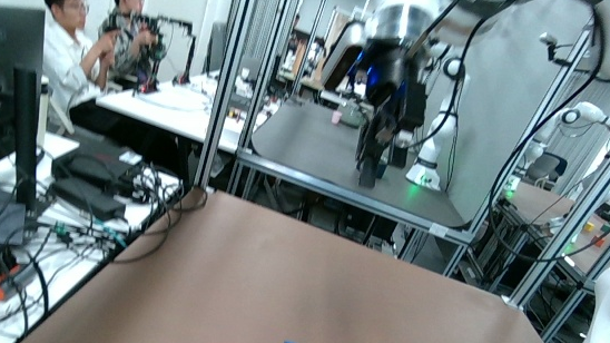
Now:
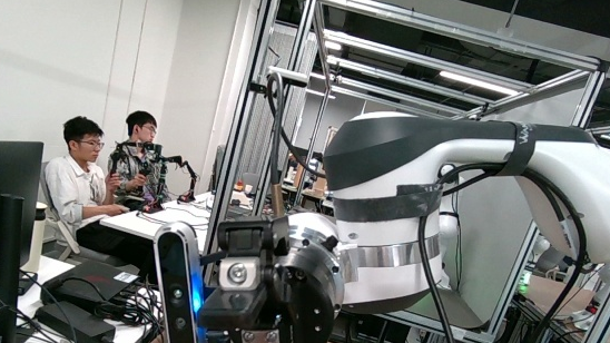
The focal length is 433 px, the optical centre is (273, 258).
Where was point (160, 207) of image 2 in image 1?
[156, 88]
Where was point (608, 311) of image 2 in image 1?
[579, 215]
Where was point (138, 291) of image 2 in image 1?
[143, 171]
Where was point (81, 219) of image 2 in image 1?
[74, 97]
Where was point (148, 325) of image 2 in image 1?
[155, 204]
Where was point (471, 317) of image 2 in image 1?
[455, 217]
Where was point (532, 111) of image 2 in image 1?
[554, 4]
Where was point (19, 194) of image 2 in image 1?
[30, 66]
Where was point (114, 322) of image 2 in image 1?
[123, 199]
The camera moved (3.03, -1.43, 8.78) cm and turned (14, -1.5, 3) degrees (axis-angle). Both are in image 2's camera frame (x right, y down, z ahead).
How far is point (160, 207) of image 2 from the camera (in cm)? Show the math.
Match in image 1: (156, 88)
Lens distortion: small
Without the rotation = (156, 88) rotated by (-14, 1.5, -3) degrees = (169, 208)
Shift in x = 169 - 160 = 9 px, too small to triangulate
Estimated depth ~ 285.6 cm
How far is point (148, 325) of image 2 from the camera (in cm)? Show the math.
Match in image 1: (155, 204)
Lens distortion: small
Without the rotation = (155, 204) rotated by (-14, 1.5, -3) degrees = (167, 316)
Shift in x = 167 - 148 = 19 px
Pixels from centre = 167 - 273 = -106 px
Depth = (focal length * move right - pixels from centre * move ahead) / shift = (433 * 3.03 - (-106) * 8.78) / 19 = (1311.99 - (-930.68)) / 19 = 2242.67 / 19 = 118.0 cm
